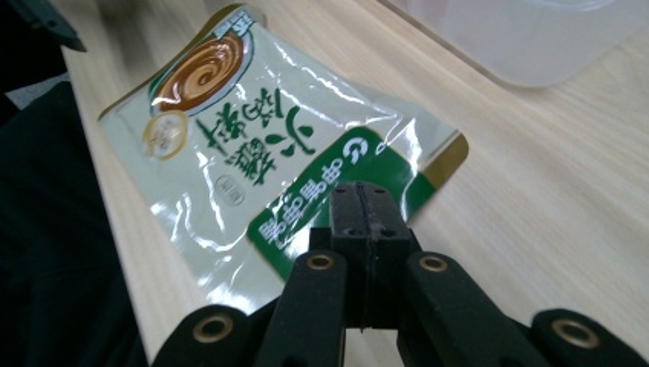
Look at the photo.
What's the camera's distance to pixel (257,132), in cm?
16.6 cm

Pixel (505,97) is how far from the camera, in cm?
16.0 cm

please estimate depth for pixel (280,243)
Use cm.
14.2 cm

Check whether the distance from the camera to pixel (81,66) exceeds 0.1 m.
Yes

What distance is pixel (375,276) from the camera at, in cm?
7.6 cm

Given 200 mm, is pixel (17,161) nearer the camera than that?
No

